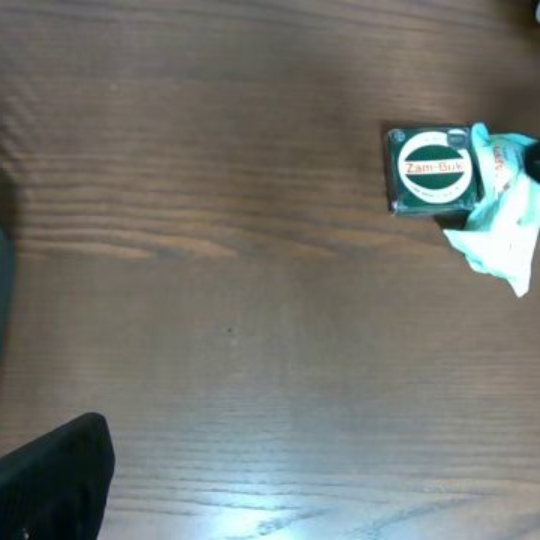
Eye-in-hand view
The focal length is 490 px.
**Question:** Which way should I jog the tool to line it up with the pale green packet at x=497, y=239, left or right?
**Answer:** right

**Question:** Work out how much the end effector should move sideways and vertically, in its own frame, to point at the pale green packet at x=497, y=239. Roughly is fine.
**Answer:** right 11 centimeters / down 6 centimeters

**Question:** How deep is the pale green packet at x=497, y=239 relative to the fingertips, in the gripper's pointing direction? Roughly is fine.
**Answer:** approx. 25 centimeters

